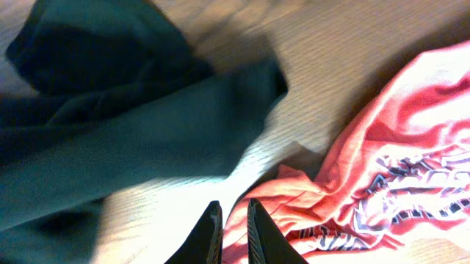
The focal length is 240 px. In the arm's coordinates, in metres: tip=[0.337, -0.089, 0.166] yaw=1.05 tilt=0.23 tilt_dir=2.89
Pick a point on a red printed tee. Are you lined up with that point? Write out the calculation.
Red printed tee: pixel (387, 191)
Where the gripper would land: (243, 131)
Offset right in the image ≈ 0.159 m
Offset up in the image ≈ -0.063 m
Image right, in the arm's axes = (cos(yaw), sin(yaw)) = (cos(1.05), sin(1.05)) = (0.498, 0.867)
Image up, in the arm's axes = (-sin(yaw), cos(yaw)) = (-0.867, 0.498)
Move = offset right · image right + offset up · image up = 0.159 · (0.498, 0.867) + (-0.063) · (-0.867, 0.498) = (0.134, 0.106) m
Goal = tip + move = (0.337, -0.089) + (0.134, 0.106) = (0.471, 0.017) m
Distance to move = √(0.134² + 0.106²) = 0.171 m
Lined up (within 0.02 m)? 0.171 ≥ 0.02, so no
